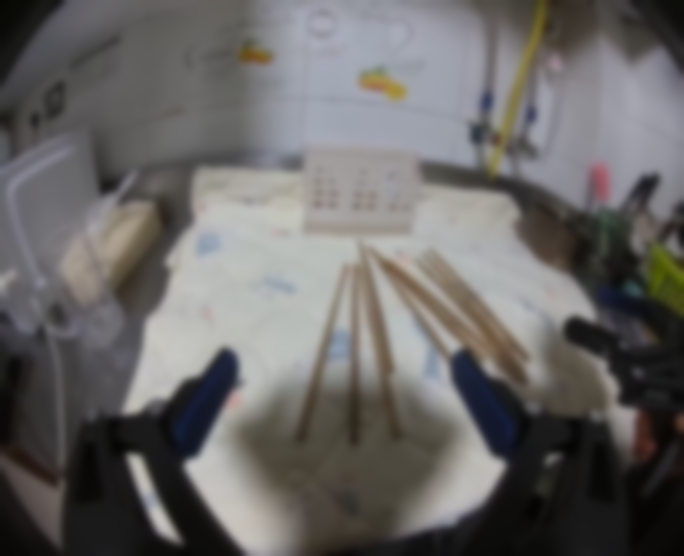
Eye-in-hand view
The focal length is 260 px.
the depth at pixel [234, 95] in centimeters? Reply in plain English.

Looking through the camera, pixel [234, 95] is about 36.9 cm away.

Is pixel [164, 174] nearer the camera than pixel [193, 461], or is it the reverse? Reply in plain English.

Looking at pixel [164, 174] and pixel [193, 461], what sits nearer the lens is pixel [193, 461].

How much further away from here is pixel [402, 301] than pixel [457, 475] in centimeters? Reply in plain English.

With pixel [457, 475] set to zero depth, pixel [402, 301] sits at 16.6 cm.

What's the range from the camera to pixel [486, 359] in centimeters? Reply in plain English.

Along the camera's viewing axis, pixel [486, 359] is 24.2 cm out.

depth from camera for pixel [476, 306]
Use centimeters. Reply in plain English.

The distance from the camera to pixel [476, 306] comes out to 31.6 cm.

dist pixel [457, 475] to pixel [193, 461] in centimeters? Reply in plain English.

Pixel [193, 461] lies at a distance from pixel [457, 475] of about 20.5 cm.

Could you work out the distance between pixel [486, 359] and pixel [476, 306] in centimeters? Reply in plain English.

The actual distance between pixel [486, 359] and pixel [476, 306] is close to 9.1 cm.

